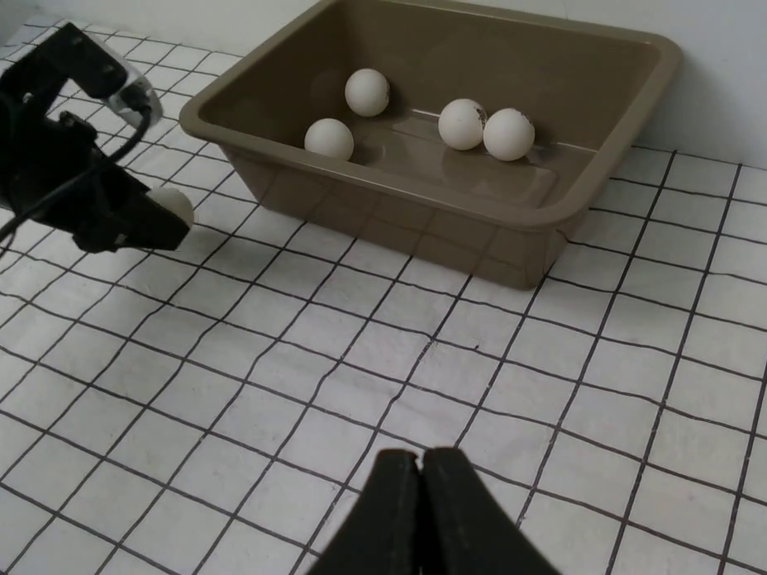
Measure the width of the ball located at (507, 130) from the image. ~3.9 centimetres
